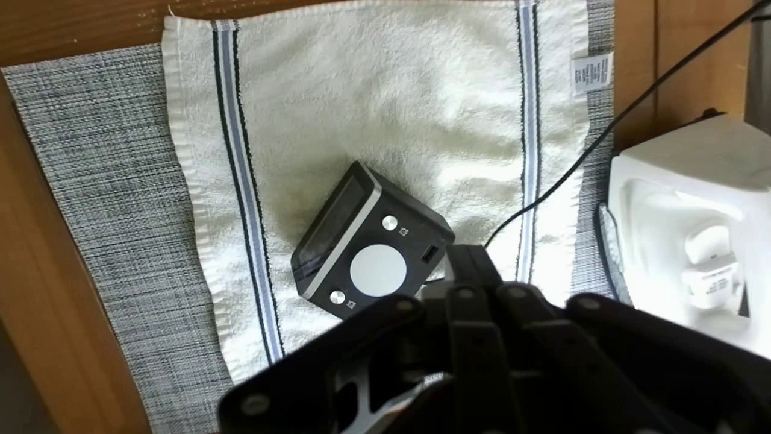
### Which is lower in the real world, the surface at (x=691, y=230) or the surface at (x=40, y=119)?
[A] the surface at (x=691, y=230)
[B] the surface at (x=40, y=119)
[B]

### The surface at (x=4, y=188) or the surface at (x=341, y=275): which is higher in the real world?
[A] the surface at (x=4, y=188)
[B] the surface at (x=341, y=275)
[B]

